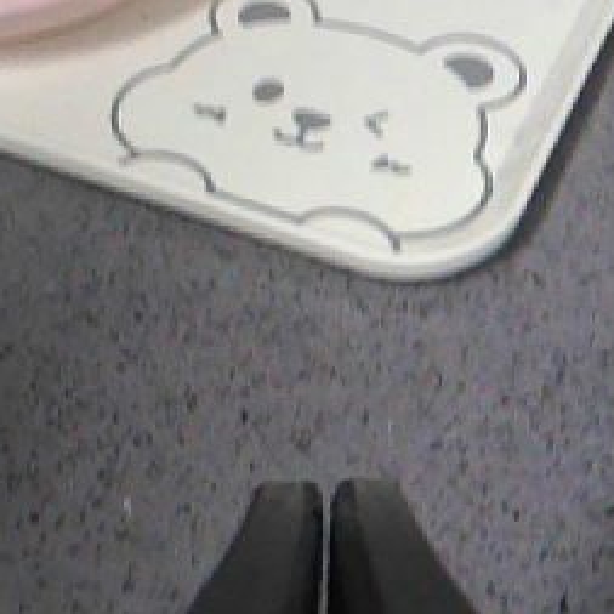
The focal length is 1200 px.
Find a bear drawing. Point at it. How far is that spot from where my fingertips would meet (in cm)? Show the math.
Where the fingertips would meet: at (332, 567), depth ≈ 12.0 cm
Bear drawing: at (299, 115), depth ≈ 35.2 cm
Ahead = object depth - fingertip depth = 35.2 - 12.0 = 23.2 cm
Right of the fingertips ≈ -0.9 cm
Down from the fingertips ≈ -7.5 cm
Straight-line distance = √(ahead² + right² + down²) = √(23.2² + (-0.9)² + (-7.5)²) = 24.4 cm
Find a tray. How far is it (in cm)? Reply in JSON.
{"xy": [343, 88], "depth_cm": 36.0}
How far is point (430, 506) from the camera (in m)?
0.266
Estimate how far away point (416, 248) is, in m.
0.315
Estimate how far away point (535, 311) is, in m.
0.304
